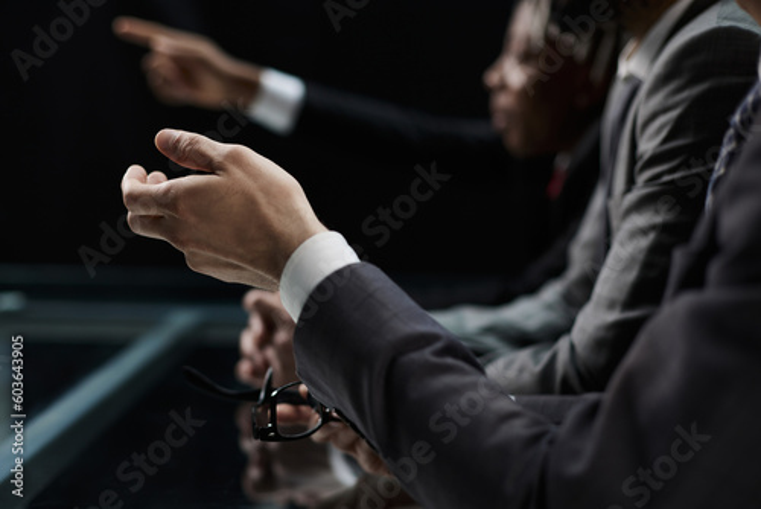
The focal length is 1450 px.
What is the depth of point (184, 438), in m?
1.33
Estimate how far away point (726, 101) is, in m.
1.16
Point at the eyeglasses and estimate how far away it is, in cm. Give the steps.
Location: (270, 406)
Opposite edges: (187, 380), (361, 435)
Size in pixels = √((361 - 187)² + (435 - 380)²) = 182 px
Real size ≈ 15.0 cm
Depth = focal length · real size / size in pixels = 1450 · 15.0 / 182 = 119.5 cm
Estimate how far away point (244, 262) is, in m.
1.05
